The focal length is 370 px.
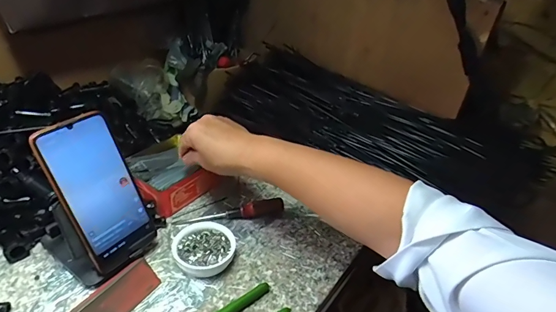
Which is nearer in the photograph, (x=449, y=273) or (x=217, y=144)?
(x=449, y=273)

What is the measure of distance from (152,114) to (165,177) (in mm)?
236

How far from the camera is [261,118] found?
701mm

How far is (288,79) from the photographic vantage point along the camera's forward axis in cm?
76.2

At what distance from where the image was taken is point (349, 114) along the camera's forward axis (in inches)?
26.76

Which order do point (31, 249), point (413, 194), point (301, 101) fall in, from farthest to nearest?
point (301, 101), point (31, 249), point (413, 194)

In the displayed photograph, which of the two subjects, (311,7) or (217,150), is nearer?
(217,150)

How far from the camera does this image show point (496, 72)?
28.34 inches

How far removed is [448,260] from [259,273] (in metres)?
0.223

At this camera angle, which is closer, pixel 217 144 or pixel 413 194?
pixel 413 194

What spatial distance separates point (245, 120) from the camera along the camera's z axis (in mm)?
711

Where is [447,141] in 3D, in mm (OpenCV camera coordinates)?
(287, -25, 620)

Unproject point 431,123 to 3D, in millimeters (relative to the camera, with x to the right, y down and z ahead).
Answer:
(277, -59, 660)

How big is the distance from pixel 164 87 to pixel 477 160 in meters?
0.635

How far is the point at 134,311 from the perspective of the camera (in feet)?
1.276

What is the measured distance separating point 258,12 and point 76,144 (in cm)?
63.2

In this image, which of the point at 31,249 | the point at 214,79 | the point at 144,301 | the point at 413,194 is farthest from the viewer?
the point at 214,79

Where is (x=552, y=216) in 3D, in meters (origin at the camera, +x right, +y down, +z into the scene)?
(1.056, 0.232, 1.409)

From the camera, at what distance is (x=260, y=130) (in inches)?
27.85

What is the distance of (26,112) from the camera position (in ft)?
1.830

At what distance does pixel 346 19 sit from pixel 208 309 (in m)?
0.636

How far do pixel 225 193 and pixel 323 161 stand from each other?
219 millimetres

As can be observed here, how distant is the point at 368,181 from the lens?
0.377 m
